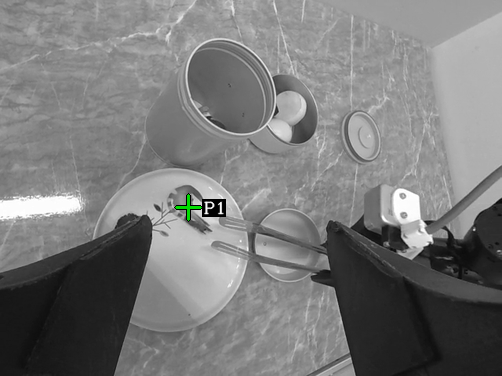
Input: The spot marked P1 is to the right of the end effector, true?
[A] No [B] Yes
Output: [A] No
